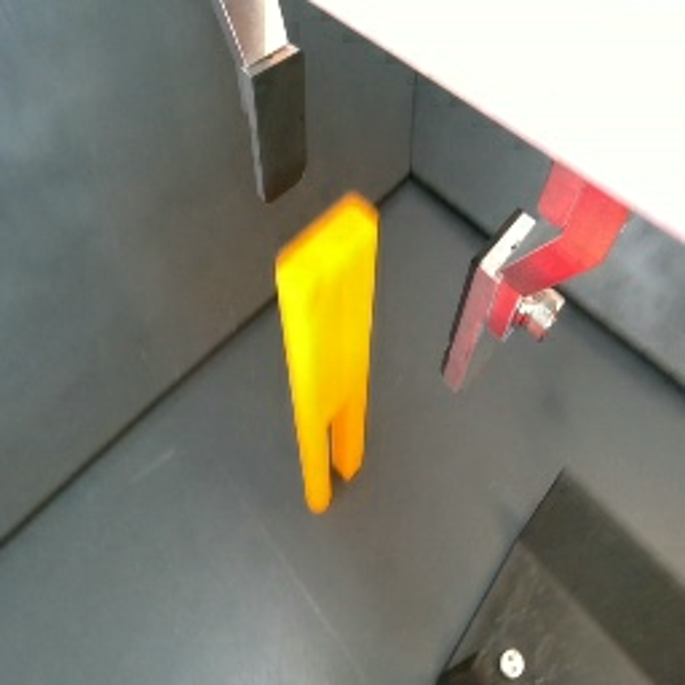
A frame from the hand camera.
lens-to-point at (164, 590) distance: 23.6 cm
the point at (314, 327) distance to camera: 14.6 cm
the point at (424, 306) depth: 32.6 cm
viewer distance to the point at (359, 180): 35.5 cm
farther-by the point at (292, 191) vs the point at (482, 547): 7.9 cm
